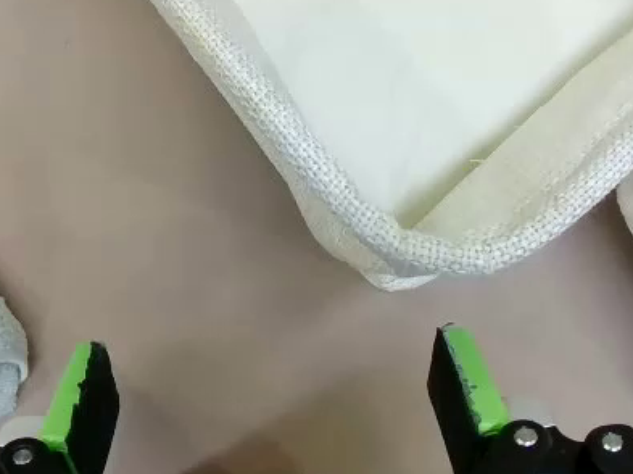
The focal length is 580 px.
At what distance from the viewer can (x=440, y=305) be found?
0.24 metres

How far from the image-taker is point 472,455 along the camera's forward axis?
10.8cm

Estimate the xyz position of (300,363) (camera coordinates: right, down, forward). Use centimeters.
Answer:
(-0.6, 5.4, 24.5)

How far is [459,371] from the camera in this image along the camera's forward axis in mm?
123

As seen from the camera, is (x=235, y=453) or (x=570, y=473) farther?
(x=235, y=453)

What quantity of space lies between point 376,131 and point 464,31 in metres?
0.06

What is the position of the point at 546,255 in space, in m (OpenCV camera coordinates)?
(0.101, 0.009, 0.243)

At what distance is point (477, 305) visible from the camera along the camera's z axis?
24.3cm

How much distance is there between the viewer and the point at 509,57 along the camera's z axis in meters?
0.24

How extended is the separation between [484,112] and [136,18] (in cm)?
16.5

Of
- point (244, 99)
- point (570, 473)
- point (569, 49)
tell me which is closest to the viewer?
point (570, 473)

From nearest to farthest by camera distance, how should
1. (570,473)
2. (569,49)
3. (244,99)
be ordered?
(570,473) → (244,99) → (569,49)

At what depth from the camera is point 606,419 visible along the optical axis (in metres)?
0.24

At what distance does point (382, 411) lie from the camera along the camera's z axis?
24.3cm

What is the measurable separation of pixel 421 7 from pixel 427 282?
0.396ft

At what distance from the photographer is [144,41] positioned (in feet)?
0.82

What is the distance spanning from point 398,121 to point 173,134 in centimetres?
9.9

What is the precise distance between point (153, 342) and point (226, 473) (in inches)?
2.65

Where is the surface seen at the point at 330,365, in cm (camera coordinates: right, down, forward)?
(0.7, 5.5, 24.5)

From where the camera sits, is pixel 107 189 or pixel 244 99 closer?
pixel 244 99

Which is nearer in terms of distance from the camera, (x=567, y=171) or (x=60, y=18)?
(x=567, y=171)

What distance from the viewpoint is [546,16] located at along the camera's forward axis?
0.793ft

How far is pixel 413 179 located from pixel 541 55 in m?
0.08
